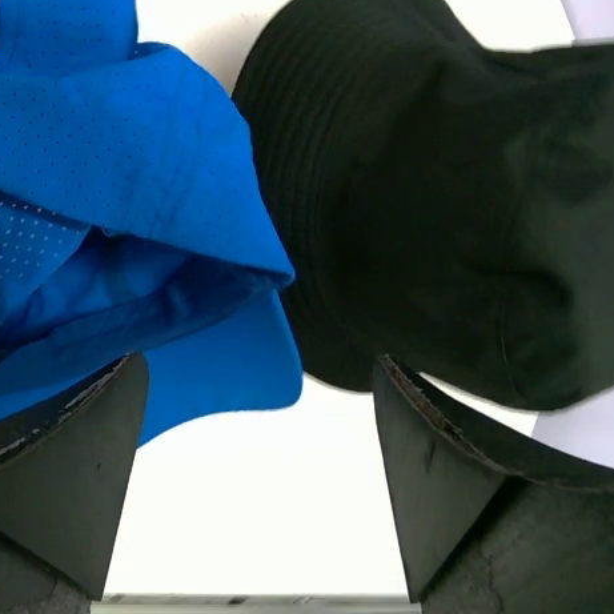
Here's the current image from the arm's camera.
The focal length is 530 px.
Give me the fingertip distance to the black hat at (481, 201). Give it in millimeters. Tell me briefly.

About 100 millimeters from the black hat at (481, 201).

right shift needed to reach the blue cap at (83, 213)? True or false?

False.

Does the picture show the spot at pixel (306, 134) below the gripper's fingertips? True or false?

False.

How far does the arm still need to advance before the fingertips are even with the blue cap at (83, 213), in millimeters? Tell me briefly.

About 42 millimeters.

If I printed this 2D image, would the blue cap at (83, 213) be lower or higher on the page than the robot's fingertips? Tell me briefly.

In the 2D image, the blue cap at (83, 213) appears higher than the robot's fingertips.

